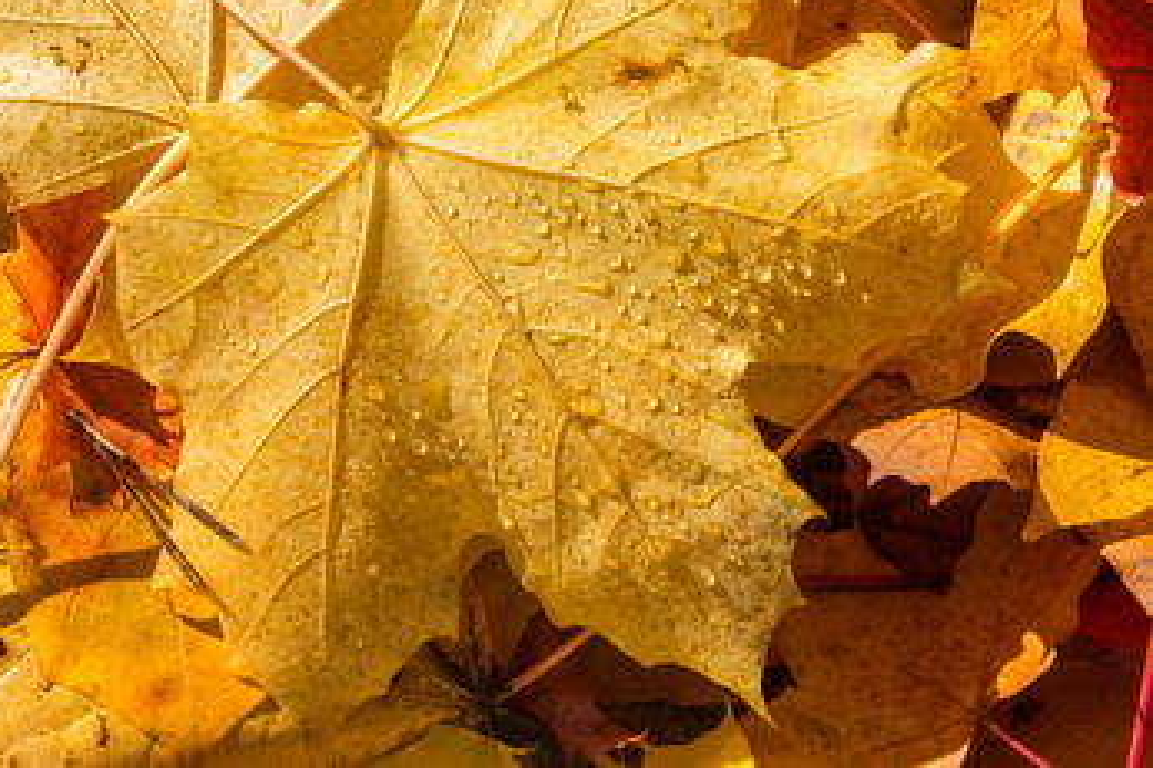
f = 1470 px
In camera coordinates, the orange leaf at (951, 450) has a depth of 232 mm.
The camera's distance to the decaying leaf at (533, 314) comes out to 208 mm.
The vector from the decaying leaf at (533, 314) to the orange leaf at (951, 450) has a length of 76 mm.
